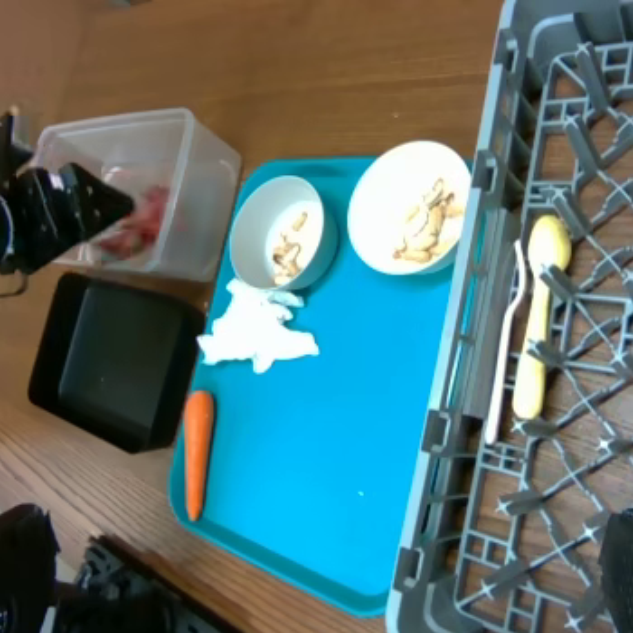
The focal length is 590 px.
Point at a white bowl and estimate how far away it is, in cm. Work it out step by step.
Position in the image: (424, 161)
Edge pixels: (392, 273), (421, 142)
Size in pixels = sqrt((421 - 392)**2 + (273 - 142)**2) = 134 px
Physical size ~ 11.8 cm
Distance = focal length * physical size / size in pixels = 590 * 11.8 / 134 = 52.0 cm
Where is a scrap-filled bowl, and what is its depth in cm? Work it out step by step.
Position in the image: (283, 241)
Edge pixels: (283, 176), (283, 288)
Size in pixels = 288 - 176 = 112 px
Physical size ~ 11.6 cm
Distance = focal length * physical size / size in pixels = 590 * 11.6 / 112 = 61.1 cm
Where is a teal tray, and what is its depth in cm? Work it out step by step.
Position in the image: (319, 418)
Edge pixels: (272, 572), (357, 157)
Size in pixels = sqrt((357 - 272)**2 + (572 - 157)**2) = 424 px
Physical size ~ 41.5 cm
Distance = focal length * physical size / size in pixels = 590 * 41.5 / 424 = 57.7 cm
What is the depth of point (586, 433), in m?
0.430
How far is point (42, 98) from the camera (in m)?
0.961
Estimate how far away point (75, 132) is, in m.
0.782
